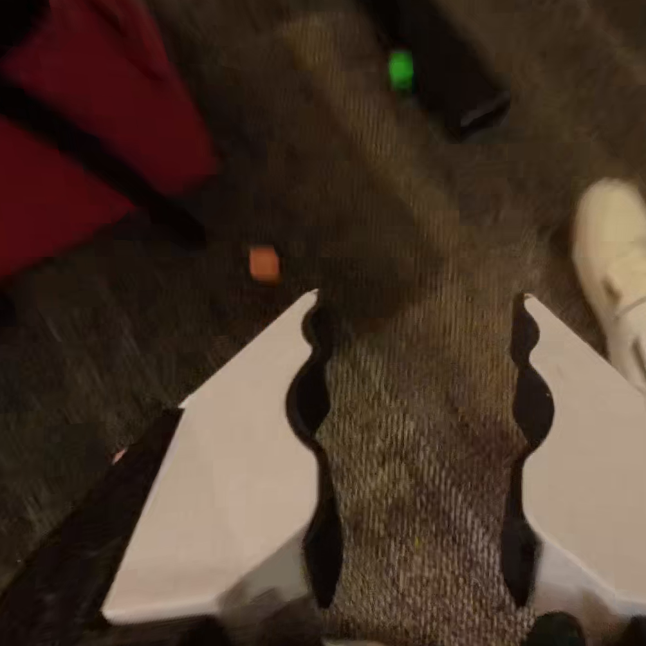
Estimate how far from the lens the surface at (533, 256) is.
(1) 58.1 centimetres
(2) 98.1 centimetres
(1) 58.1 centimetres

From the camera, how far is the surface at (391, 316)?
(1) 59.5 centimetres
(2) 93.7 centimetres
(1) 59.5 centimetres

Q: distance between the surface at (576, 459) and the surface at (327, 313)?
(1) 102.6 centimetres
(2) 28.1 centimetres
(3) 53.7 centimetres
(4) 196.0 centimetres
(3) 53.7 centimetres

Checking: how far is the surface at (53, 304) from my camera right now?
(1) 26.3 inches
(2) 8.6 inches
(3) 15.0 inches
(1) 26.3 inches

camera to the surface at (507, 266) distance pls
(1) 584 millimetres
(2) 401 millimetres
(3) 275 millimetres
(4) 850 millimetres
(1) 584 millimetres

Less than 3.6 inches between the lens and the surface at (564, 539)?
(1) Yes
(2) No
(1) Yes

